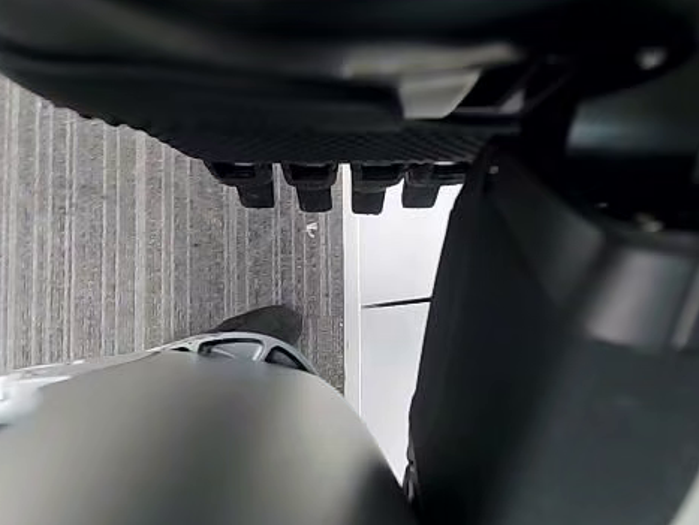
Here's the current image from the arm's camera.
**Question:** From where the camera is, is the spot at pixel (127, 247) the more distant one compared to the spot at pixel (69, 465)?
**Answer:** Yes.

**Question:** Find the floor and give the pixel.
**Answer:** (66, 198)

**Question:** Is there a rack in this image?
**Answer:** No.

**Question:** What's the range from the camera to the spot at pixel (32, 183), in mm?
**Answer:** 560 millimetres.

